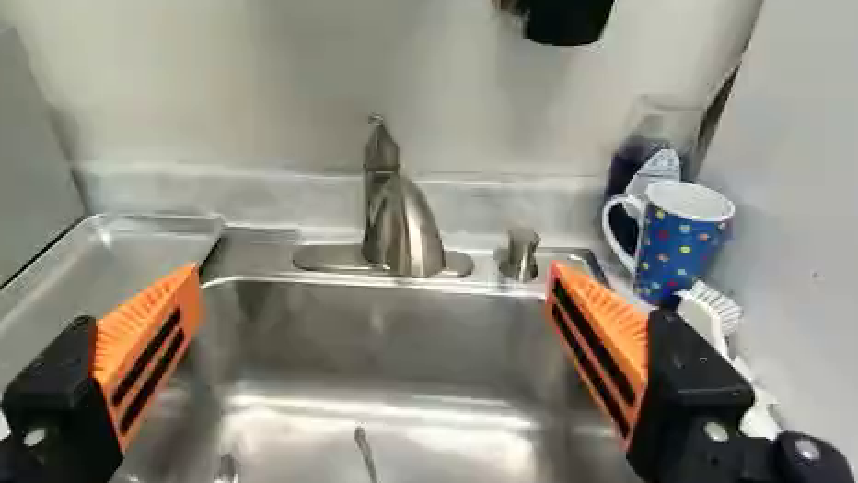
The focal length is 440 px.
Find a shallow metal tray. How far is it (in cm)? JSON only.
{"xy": [109, 257], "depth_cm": 66.1}
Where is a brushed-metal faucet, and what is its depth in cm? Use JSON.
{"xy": [400, 238], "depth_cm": 39.4}
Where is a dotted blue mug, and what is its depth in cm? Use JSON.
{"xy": [682, 216], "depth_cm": 49.9}
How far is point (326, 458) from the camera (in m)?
0.608
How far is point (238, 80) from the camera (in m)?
0.647
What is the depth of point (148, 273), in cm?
62.6
